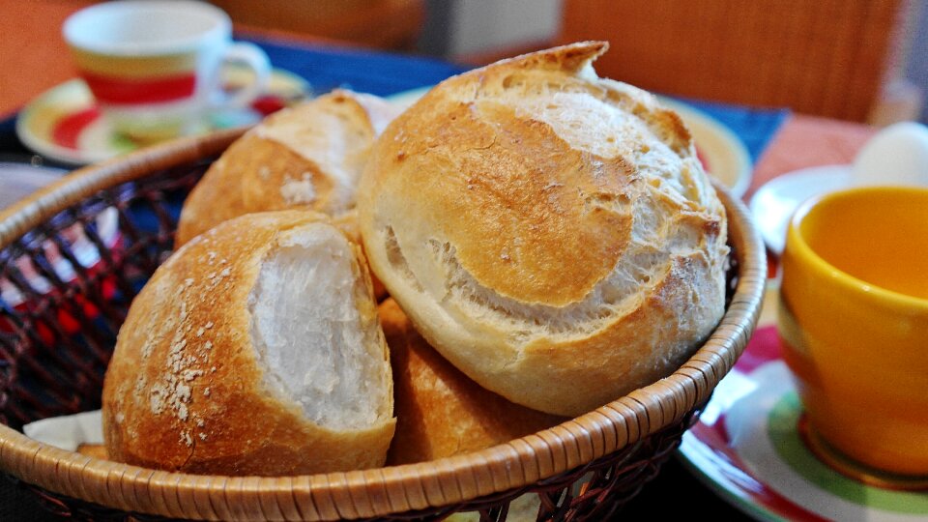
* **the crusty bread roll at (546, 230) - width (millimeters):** 96
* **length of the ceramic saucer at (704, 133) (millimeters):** 159
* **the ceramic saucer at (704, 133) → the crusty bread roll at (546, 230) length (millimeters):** 220
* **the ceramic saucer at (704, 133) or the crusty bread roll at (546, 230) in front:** crusty bread roll
